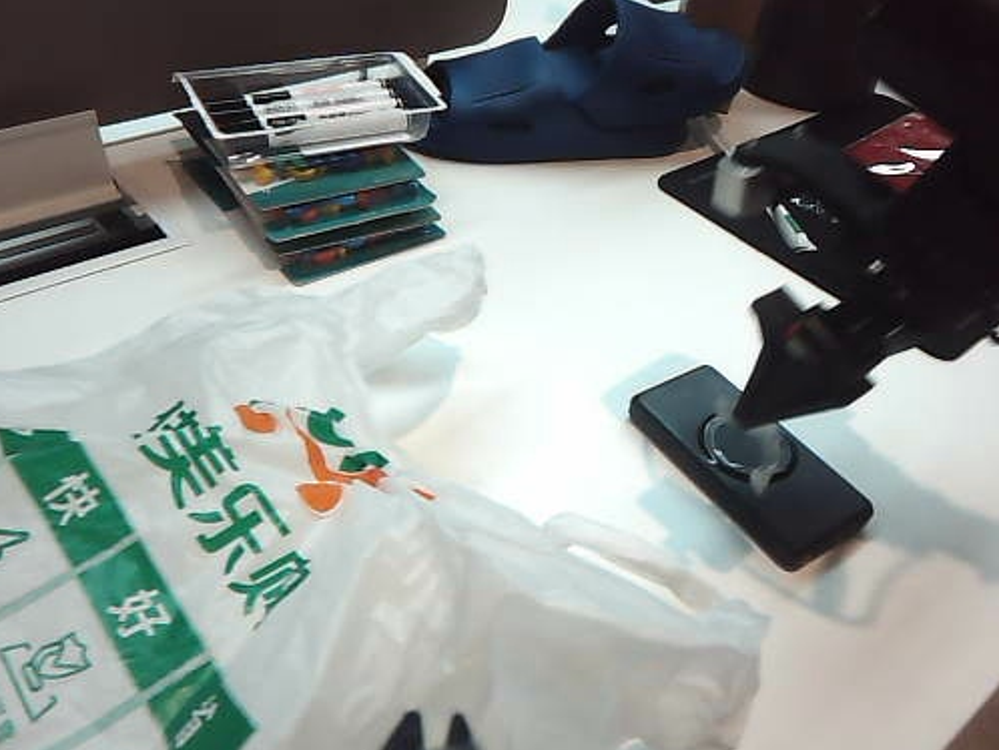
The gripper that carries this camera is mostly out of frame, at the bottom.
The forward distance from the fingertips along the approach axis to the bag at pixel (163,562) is 165 mm.
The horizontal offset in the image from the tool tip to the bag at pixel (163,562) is 108 mm left.
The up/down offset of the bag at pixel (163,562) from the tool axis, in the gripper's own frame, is 115 mm down.
